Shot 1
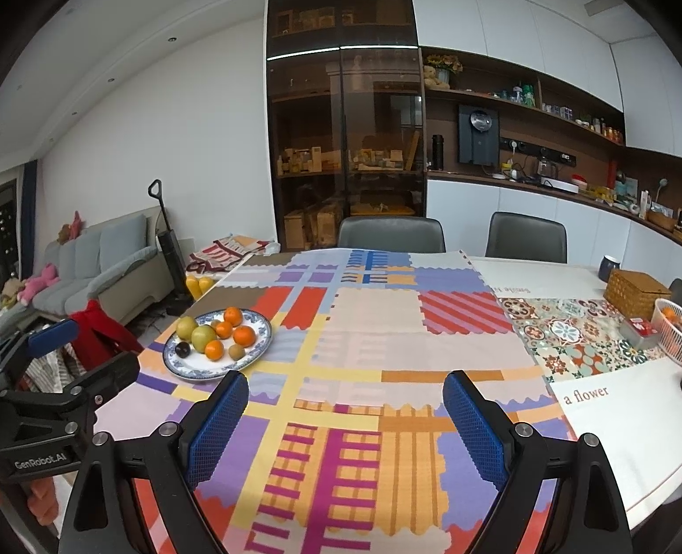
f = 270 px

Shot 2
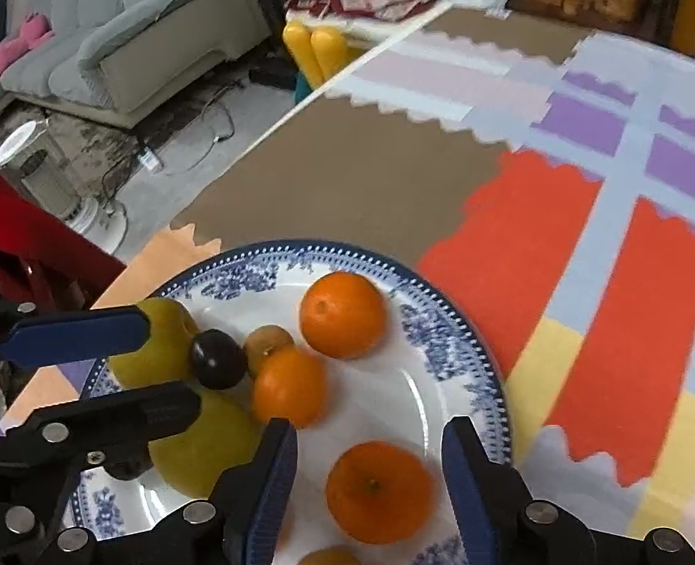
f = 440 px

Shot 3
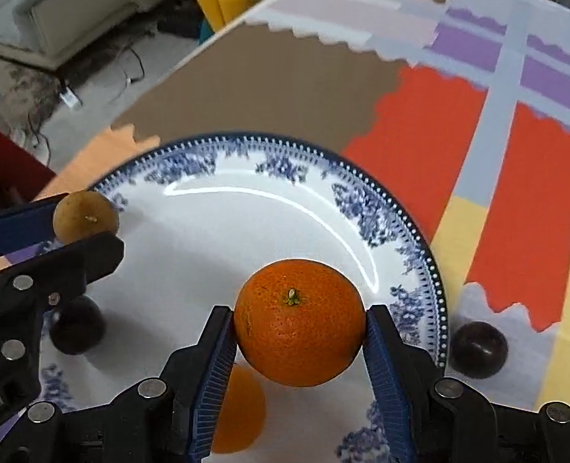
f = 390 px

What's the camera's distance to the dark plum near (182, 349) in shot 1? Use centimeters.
By my estimate, the dark plum near (182, 349) in shot 1 is 41.0 centimeters from the camera.
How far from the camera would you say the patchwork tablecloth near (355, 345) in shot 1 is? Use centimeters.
Relative to the camera, the patchwork tablecloth near (355, 345) in shot 1 sits at a depth of 45.1 centimeters.
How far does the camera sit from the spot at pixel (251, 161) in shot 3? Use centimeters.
Seen from the camera, the spot at pixel (251, 161) in shot 3 lies at a depth of 22.1 centimeters.
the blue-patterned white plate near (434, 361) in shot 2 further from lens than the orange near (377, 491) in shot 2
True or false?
true
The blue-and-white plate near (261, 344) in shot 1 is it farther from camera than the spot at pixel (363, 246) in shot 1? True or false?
false
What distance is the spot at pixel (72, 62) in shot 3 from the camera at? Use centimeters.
The camera depth at the spot at pixel (72, 62) in shot 3 is 164.5 centimeters.
